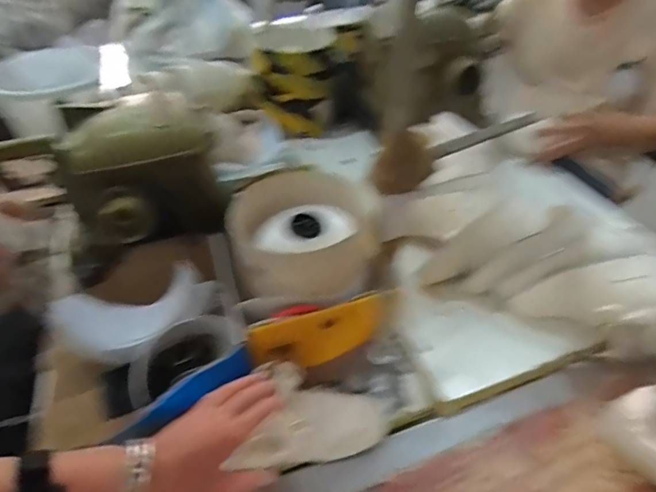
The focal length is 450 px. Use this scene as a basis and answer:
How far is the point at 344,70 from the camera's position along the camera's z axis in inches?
40.89

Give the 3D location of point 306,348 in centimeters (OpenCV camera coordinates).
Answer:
(-3.1, 14.8, 65.2)

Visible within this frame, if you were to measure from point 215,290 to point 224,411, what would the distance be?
321 mm

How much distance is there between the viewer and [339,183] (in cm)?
76.1

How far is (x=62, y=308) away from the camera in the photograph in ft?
2.227

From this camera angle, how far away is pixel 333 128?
3.847ft

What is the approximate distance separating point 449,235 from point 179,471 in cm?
50.7

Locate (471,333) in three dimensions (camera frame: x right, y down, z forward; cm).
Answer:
(22.1, 13.6, 69.9)

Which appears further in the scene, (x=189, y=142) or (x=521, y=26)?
(x=521, y=26)

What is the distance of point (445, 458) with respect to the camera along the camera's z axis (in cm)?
57.9

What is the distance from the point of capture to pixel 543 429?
0.605 meters

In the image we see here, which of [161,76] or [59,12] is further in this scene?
[59,12]

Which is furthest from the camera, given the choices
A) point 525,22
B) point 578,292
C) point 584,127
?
point 525,22

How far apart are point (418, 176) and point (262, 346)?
32.1 cm

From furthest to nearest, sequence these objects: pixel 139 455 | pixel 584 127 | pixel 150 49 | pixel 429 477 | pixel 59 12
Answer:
pixel 59 12 → pixel 150 49 → pixel 584 127 → pixel 429 477 → pixel 139 455

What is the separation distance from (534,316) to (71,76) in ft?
6.388

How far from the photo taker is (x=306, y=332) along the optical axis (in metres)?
0.629

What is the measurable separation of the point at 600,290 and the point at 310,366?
1.412 feet

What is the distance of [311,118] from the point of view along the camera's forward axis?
3.769 feet

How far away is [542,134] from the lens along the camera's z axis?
1.006m

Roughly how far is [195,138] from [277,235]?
212 millimetres

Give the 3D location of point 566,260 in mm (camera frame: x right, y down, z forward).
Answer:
(347, 21, 659)

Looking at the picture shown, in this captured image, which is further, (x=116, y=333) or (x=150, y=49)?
(x=150, y=49)
